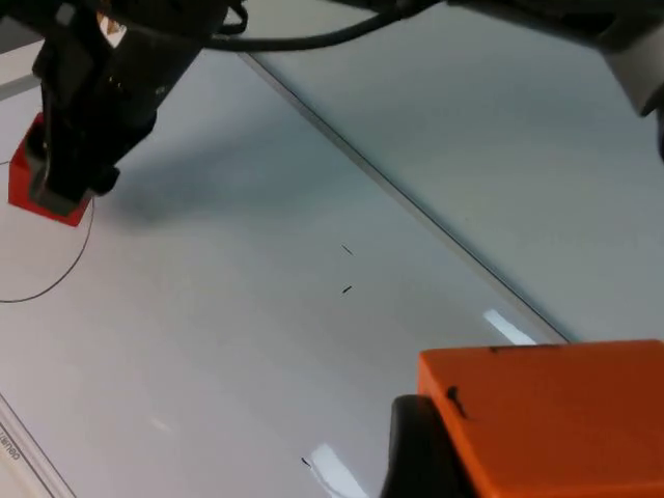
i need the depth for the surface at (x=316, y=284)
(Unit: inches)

21.2 in from the camera.

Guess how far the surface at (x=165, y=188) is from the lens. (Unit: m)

Close to 0.563 m.

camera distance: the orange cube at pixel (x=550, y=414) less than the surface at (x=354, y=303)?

yes

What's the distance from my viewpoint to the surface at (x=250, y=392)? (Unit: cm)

About 47.3 cm.

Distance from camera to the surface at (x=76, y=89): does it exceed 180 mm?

yes

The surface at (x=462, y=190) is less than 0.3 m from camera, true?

no

